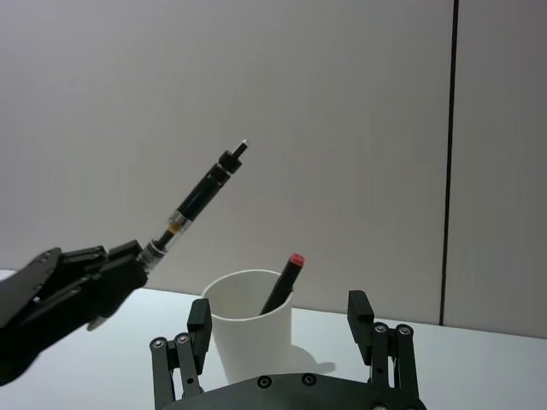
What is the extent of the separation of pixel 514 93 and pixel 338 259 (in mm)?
260

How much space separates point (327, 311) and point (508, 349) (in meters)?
0.211

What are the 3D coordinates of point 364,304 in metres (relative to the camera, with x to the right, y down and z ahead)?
(0.043, 0.046, 0.154)

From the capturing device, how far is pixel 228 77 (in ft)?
1.342

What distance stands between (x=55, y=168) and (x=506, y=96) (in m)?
0.640

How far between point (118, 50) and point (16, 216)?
0.424 meters

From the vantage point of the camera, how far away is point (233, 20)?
1.256 ft

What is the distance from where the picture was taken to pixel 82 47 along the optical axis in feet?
1.522

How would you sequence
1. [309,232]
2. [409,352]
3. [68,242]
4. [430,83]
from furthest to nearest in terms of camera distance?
[68,242] > [309,232] > [430,83] > [409,352]

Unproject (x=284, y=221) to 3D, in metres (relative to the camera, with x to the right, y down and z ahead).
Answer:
(0.017, 0.022, 0.450)

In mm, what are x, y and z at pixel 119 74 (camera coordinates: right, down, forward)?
(-209, -181, 461)

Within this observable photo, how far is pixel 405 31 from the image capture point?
329mm

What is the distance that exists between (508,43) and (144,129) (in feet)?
1.427

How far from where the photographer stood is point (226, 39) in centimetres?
39.3

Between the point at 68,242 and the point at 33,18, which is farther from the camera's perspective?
the point at 68,242

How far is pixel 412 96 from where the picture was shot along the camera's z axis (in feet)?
1.137

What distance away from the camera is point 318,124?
15.36 inches

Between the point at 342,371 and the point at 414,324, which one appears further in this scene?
the point at 414,324

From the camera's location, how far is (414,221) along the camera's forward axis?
0.389 metres

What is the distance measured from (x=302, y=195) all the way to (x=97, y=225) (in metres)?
0.375

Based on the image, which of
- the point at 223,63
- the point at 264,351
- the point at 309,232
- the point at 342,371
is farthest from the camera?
the point at 309,232

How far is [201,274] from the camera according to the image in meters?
0.534

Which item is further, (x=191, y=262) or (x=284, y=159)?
(x=191, y=262)
